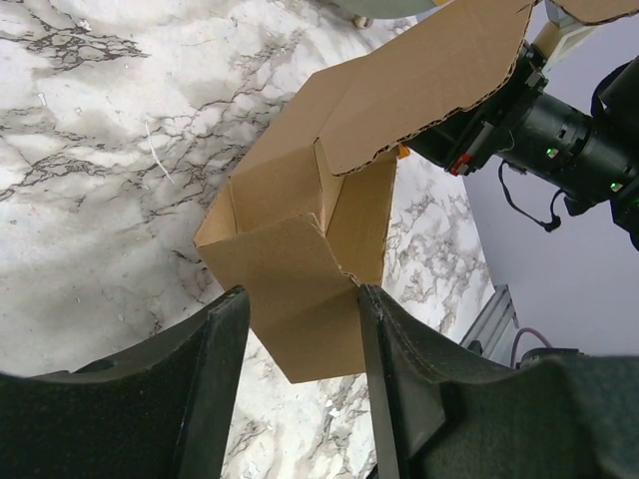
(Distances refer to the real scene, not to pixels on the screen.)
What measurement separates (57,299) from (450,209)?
1.827ft

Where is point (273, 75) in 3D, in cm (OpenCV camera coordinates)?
(-4.6, -15.4, 35.4)

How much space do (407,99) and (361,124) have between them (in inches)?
0.79

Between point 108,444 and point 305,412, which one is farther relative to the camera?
point 305,412

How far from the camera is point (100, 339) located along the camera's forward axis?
0.207m

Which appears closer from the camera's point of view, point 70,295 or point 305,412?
point 70,295

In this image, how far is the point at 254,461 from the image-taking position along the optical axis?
0.265m

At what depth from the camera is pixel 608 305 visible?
0.659 metres

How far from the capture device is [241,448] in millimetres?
260

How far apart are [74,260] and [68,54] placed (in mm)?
119

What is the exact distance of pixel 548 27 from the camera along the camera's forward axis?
10.85 inches

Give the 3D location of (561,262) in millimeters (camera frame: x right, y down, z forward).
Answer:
(422, 32, 687)

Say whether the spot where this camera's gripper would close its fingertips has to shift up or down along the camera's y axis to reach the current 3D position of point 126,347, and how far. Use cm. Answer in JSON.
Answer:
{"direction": "down", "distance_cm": 3.9}

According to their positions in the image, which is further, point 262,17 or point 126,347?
point 262,17

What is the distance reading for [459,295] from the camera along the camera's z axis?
59.3 cm

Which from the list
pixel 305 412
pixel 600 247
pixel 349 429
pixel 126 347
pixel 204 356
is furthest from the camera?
pixel 600 247

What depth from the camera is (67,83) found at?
0.218 meters

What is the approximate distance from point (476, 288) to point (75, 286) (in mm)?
598

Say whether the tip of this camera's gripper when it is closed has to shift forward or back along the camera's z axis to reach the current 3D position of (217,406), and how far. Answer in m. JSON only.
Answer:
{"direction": "back", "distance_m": 0.047}

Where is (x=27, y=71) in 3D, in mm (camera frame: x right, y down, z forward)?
(-156, -91, 204)

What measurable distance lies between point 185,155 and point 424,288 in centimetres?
35.1

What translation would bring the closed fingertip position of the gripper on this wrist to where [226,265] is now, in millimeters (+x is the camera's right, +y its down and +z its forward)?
(-30, -10, 3)

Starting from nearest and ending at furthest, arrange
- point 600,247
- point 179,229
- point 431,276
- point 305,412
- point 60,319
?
point 60,319
point 179,229
point 305,412
point 431,276
point 600,247

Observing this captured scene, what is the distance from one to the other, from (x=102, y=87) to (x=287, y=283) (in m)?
0.180

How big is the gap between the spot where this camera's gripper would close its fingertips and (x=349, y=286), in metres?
0.018

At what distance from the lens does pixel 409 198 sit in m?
0.524

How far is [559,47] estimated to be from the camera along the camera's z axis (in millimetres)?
257
